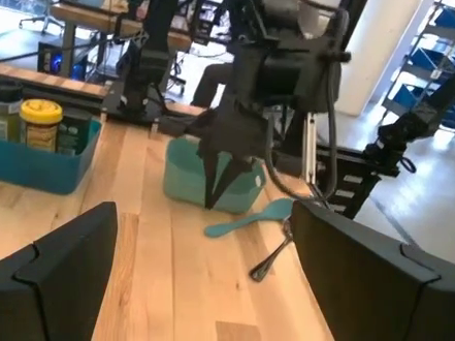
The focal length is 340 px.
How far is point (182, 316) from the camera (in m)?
0.334
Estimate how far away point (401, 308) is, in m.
0.063
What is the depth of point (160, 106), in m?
0.723
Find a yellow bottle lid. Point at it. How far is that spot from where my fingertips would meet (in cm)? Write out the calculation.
Where the fingertips would meet: pixel (210, 216), depth ~ 11.0 cm
Yellow bottle lid: pixel (40, 112), depth ~ 40.7 cm
Forward = object depth - fingertip depth = 40.7 - 11.0 = 29.7 cm
Right of the fingertips ~ -18.0 cm
Down from the fingertips ~ -7.5 cm
Distance = sqrt(forward**2 + right**2 + down**2) = sqrt(29.7**2 + (-18.0)**2 + (-7.5)**2) = 35.5 cm
